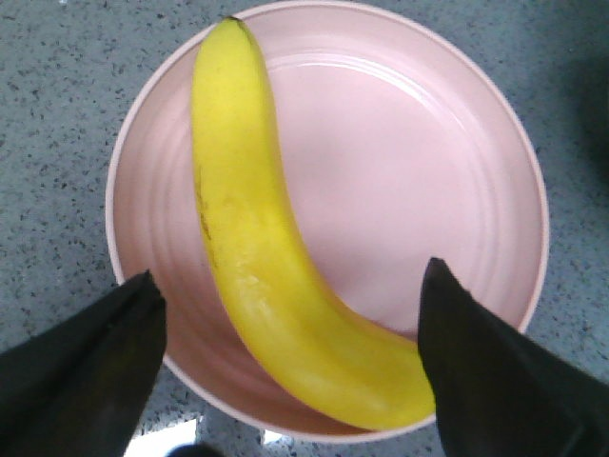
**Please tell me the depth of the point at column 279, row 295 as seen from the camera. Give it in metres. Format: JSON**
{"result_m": 0.179}

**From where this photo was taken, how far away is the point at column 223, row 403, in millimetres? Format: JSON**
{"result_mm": 185}

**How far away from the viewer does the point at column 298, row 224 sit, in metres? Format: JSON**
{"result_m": 0.229}

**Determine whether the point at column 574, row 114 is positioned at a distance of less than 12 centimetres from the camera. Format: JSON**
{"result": false}

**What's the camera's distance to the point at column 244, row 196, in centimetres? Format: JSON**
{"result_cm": 18.7}

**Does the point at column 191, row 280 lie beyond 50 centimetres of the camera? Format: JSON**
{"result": false}

